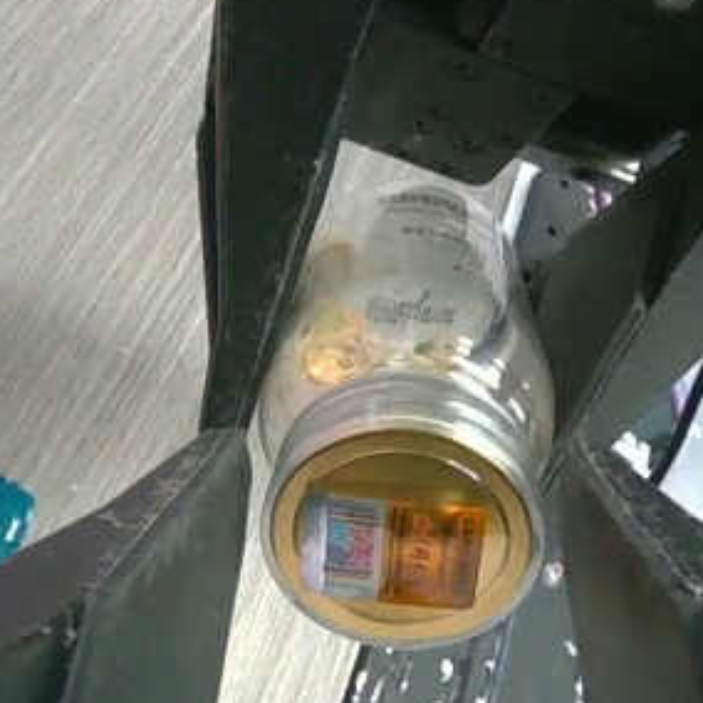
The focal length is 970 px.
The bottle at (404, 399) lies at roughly 13.3 cm from the camera.
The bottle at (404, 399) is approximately 4.6 cm in width.
